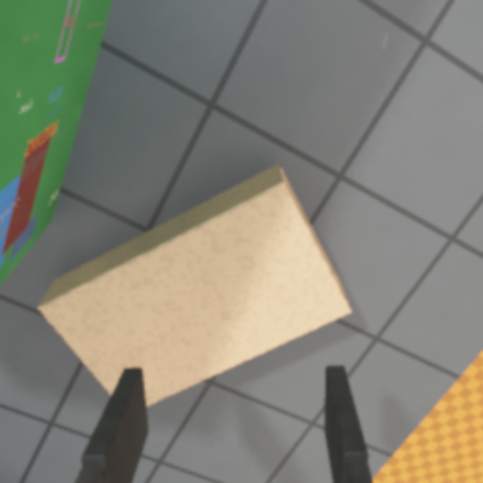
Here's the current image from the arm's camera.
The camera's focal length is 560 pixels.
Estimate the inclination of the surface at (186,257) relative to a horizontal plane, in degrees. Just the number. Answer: 0
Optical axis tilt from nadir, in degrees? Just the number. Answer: 24
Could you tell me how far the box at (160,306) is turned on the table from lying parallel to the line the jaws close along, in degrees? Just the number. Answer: 27
